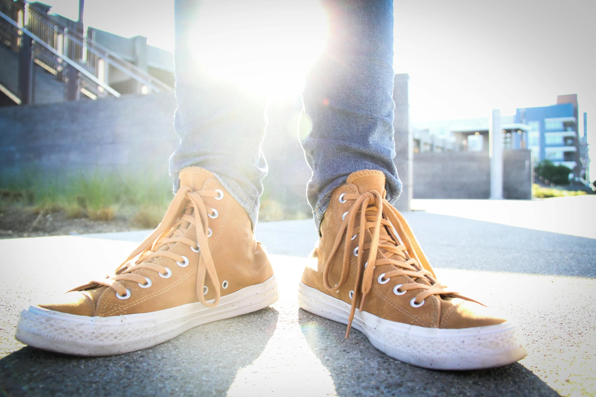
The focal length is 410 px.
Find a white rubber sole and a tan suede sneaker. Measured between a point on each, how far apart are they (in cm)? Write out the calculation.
White rubber sole: at (133, 325), depth ≈ 39.5 cm
Tan suede sneaker: at (164, 281), depth ≈ 43.4 cm
Offset in the image plane ≈ 3.9 cm
Depth offset = 43.4 - 39.5 = 3.9 cm
Total distance = sqrt(offset in the image plane^2 + depth offset^2) = sqrt(3.9^2 + 3.9^2) = 5.5 cm
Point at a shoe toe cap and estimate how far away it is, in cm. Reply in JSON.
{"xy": [468, 316], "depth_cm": 36.6}
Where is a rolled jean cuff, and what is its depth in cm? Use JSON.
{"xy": [329, 190], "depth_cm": 51.3}
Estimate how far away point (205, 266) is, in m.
0.46
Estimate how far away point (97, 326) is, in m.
0.38
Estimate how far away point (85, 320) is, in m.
0.38
